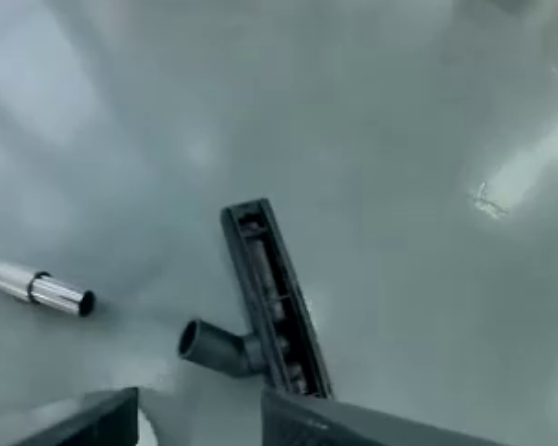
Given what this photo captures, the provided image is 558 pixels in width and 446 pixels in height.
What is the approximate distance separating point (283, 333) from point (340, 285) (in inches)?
3.29

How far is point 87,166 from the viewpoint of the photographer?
0.31 m

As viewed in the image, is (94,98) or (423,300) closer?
(423,300)

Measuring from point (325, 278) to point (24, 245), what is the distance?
379 millimetres

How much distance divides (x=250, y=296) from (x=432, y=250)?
0.21 meters

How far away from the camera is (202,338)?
8.69 inches

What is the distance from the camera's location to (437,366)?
0.27 meters

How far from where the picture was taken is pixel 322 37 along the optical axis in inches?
16.85

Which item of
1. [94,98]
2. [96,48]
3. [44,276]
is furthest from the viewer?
[96,48]

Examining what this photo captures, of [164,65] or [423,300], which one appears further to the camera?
[164,65]

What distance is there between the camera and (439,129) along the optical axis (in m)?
0.38

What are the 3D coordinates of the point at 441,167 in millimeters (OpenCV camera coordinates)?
(209, -72, 354)

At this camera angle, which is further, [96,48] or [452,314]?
[96,48]

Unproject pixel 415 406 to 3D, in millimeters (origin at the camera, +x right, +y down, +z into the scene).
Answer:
(150, 179, 250)

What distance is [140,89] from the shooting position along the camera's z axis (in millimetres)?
365

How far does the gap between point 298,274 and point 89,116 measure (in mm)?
371

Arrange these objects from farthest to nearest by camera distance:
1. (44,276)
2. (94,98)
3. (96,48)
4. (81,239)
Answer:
(96,48), (94,98), (81,239), (44,276)

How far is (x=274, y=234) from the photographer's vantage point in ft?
0.87

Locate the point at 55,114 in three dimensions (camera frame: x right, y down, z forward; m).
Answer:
(-0.342, -0.189, 0.342)

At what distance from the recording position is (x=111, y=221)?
0.948 feet

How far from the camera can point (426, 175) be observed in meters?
0.35

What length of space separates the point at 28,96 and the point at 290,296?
0.56 m

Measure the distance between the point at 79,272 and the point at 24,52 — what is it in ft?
1.86
